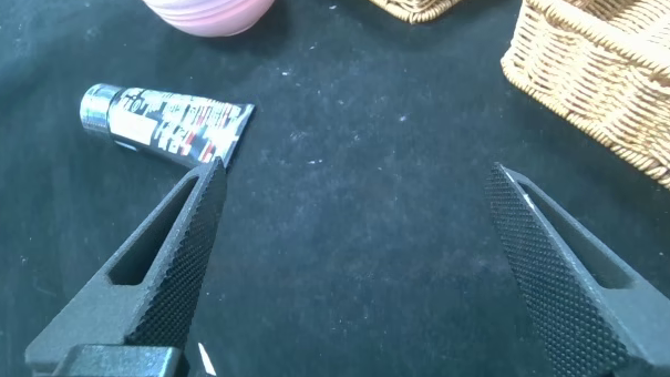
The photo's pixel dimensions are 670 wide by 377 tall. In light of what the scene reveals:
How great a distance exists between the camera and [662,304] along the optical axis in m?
0.078

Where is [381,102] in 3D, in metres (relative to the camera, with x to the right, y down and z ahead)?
(0.036, -0.067, 0.282)

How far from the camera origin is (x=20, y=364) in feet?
0.785

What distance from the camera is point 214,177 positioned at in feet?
0.394

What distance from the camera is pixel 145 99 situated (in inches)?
11.27

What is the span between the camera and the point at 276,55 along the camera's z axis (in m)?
0.335

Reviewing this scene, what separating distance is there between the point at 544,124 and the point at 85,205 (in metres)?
0.358

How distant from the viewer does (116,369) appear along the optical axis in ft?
0.210

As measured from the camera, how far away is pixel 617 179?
217 mm

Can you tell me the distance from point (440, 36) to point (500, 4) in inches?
2.31

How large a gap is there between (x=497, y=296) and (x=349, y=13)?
0.277m

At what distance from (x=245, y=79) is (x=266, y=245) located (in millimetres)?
167

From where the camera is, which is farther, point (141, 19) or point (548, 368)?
point (141, 19)

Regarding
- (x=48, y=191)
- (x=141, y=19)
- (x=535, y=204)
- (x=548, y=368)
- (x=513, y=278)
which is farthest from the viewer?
(x=141, y=19)

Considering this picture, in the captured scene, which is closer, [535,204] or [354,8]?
[535,204]

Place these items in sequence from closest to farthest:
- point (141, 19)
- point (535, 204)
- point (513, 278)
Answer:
point (535, 204) < point (513, 278) < point (141, 19)

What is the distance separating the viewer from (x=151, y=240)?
0.314 feet

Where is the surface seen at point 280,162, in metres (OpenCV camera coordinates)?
(-0.042, -0.020, 0.275)

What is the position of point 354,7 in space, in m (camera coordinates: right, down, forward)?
(0.019, -0.173, 0.344)

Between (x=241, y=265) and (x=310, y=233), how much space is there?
51 millimetres

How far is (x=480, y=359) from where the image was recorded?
18.5 cm

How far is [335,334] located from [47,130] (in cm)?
35.2

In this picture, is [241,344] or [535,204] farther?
[241,344]
